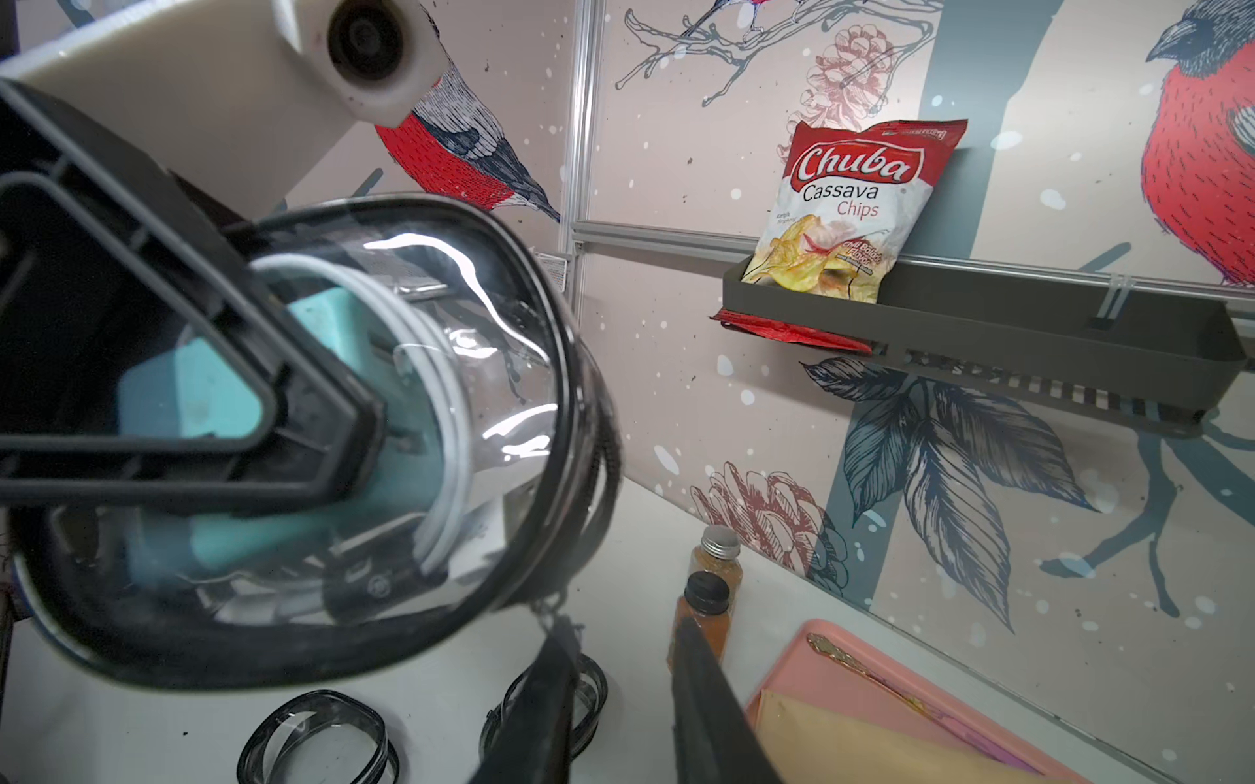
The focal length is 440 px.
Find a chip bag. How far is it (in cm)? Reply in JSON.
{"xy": [860, 178], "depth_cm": 48.1}
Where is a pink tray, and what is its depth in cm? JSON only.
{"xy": [804, 676], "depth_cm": 47.4}
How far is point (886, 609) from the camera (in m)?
0.602
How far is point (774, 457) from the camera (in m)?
0.687
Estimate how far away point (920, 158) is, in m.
0.465
